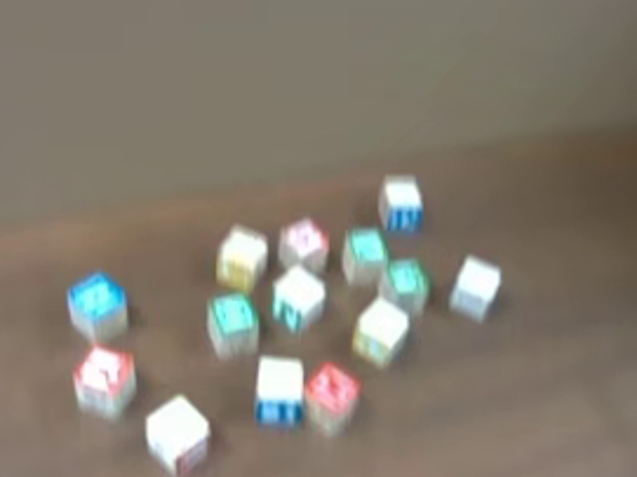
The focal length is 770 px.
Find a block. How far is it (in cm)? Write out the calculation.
Pixel: (177, 428)
Endpoints: (156, 408), (199, 461)
Span in the image = √((199 − 156)² + (461 − 408)²) = 68 px
Physical span ≈ 4.4 cm
Depth = focal length × physical span ÷ span in the image = 770 × 4.4 ÷ 68 = 49.8 cm
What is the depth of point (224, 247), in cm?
59.1
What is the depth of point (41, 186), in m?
0.594
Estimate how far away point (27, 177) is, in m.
0.583
